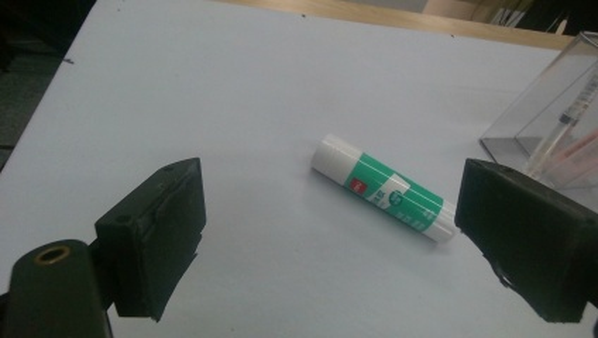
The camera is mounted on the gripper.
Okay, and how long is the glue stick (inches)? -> 3.8 inches
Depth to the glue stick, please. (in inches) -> 7.5 inches
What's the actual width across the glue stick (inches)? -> 0.9 inches
